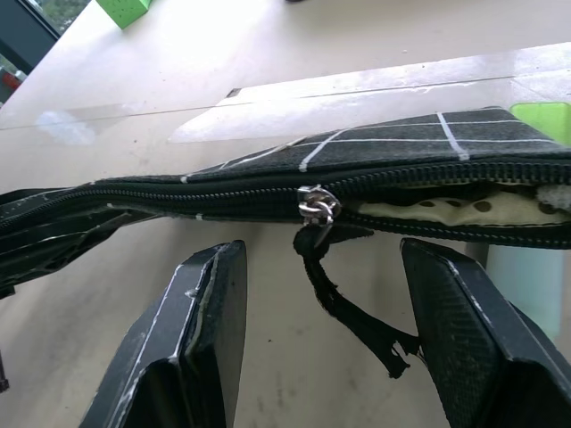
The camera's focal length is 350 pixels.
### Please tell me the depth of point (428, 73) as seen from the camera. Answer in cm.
Estimated at 20.7 cm.

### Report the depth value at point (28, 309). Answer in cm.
Roughly 24.9 cm.

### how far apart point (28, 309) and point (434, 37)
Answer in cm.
About 33.5 cm apart.

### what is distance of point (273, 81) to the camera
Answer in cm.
That's 26.5 cm.

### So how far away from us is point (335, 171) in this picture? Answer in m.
Looks like 0.091 m.

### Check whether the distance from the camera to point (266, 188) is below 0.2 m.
Yes

